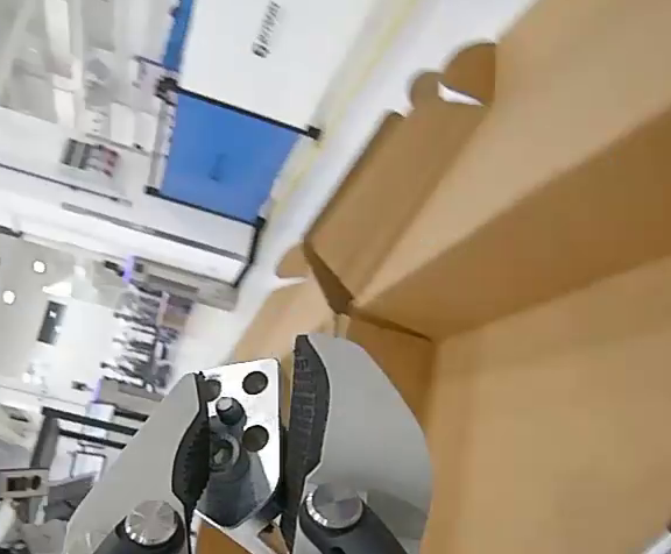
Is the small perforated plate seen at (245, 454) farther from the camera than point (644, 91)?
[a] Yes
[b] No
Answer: [b]
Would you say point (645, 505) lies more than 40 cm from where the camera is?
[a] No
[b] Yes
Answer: [a]
